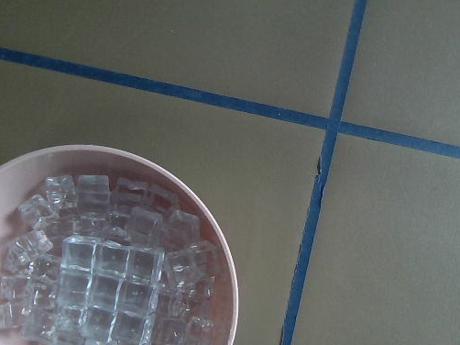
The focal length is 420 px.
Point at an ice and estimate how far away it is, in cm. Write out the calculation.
Location: (60, 194)
Edge pixels: (57, 176), (63, 207)
Apparent size = √((63 − 57)² + (207 − 176)²) = 32 px
Actual size ≈ 2.4 cm
Distance from the camera = focal length × actual size / apparent size = 420 × 2.4 / 32 = 31.5 cm
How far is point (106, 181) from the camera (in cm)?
32.2
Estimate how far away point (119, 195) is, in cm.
32.2
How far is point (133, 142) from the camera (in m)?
0.37
